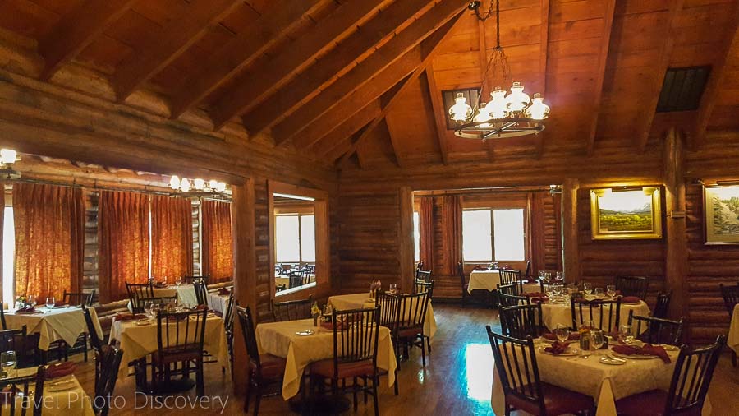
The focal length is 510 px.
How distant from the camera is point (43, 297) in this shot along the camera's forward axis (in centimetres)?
834

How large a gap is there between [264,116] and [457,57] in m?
2.87

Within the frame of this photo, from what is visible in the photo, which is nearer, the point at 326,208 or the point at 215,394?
the point at 215,394

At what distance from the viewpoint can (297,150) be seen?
7.79 meters

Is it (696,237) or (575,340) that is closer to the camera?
(575,340)

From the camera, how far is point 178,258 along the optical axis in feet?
36.7

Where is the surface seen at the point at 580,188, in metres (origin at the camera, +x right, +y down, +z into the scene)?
(3.54, -0.32, 8.51)

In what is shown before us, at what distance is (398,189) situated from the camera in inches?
370

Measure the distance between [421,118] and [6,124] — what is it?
19.7 feet

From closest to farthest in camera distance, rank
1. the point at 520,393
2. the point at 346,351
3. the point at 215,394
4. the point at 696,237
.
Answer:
the point at 520,393 < the point at 346,351 < the point at 215,394 < the point at 696,237

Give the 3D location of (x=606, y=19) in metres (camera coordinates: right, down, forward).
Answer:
(2.76, -2.20, 5.91)

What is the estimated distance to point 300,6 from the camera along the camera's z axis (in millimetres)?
4426

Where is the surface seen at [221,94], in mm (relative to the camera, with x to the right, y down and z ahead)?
(-1679, -1279, 5742)

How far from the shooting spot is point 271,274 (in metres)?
7.05

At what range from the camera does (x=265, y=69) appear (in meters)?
5.36

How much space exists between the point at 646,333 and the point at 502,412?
3198mm

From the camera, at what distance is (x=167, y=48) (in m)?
4.10

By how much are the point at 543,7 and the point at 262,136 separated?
390cm

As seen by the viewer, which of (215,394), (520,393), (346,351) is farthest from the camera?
(215,394)

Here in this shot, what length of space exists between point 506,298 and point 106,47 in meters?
5.16

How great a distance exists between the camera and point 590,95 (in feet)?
24.5

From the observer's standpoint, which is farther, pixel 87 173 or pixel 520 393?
pixel 87 173

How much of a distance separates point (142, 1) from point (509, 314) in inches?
176
